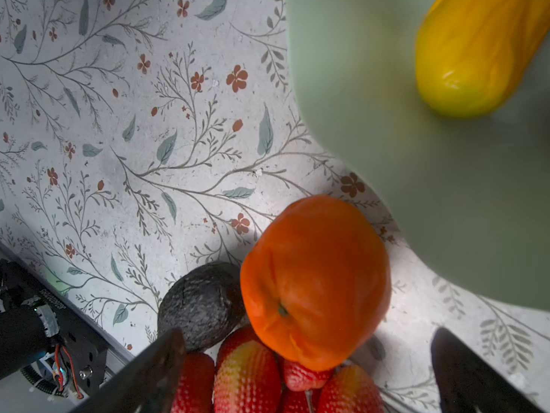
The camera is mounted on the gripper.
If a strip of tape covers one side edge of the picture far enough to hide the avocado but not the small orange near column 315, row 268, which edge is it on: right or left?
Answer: Left.
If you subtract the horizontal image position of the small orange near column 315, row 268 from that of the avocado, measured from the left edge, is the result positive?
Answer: No.
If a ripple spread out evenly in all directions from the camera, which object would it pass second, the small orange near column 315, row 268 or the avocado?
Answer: The avocado.
